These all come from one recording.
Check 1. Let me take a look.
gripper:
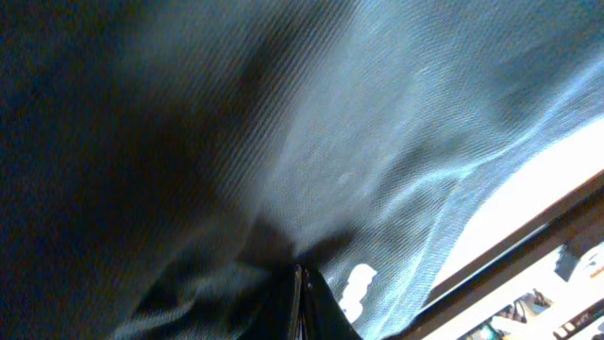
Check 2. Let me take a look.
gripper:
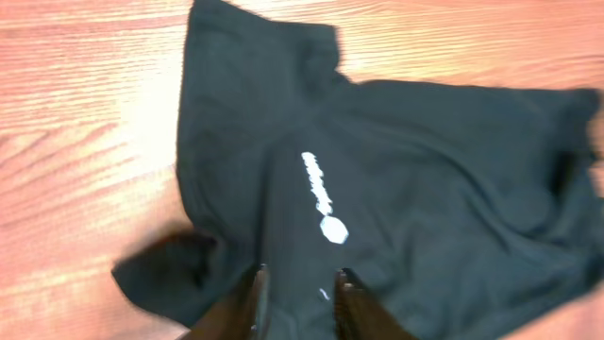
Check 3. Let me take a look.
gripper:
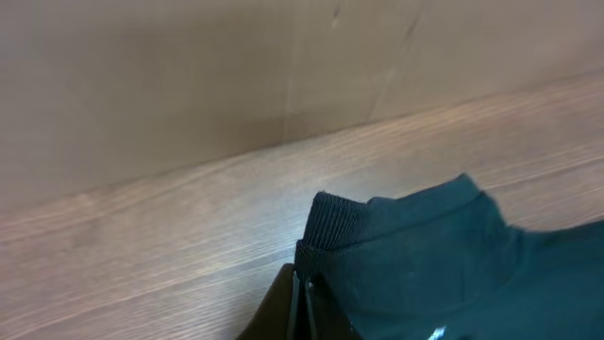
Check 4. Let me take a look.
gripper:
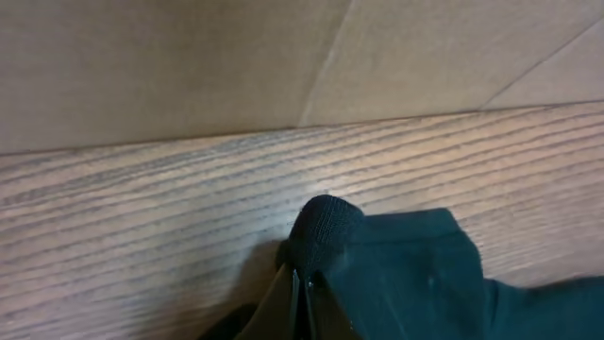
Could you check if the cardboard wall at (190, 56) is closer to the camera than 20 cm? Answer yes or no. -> Yes.
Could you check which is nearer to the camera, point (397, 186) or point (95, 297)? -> Point (95, 297).
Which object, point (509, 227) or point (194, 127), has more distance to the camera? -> Point (509, 227).
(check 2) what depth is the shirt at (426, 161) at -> 35.9 cm.
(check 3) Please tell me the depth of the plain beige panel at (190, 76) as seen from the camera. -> 29.4 cm.
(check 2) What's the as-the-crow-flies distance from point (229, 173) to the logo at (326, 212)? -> 10.8 cm.
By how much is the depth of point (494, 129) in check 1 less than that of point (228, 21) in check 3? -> 15.5 cm.
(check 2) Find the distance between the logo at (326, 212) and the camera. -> 32.7 cm.
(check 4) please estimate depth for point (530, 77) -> 19.8 cm.
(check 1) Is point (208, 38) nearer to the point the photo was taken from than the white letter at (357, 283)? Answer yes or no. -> Yes.
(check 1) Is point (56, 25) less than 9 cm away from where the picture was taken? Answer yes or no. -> Yes.
